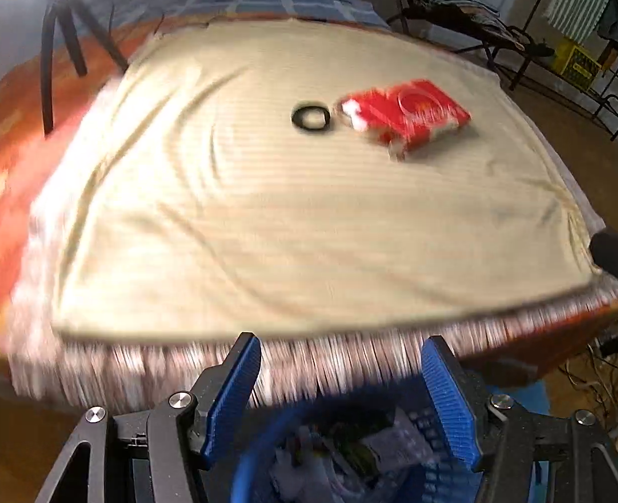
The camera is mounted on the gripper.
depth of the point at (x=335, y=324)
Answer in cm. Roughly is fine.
roughly 17 cm

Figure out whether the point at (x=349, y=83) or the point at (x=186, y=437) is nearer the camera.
the point at (x=186, y=437)

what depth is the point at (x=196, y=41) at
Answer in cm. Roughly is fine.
roughly 34 cm

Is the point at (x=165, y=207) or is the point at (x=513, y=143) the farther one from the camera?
the point at (x=513, y=143)

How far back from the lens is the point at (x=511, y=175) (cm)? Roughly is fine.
roughly 28 cm

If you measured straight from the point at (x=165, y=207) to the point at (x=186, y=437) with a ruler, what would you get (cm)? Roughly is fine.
roughly 17 cm

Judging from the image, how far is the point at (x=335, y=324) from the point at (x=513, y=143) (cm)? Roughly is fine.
roughly 35 cm

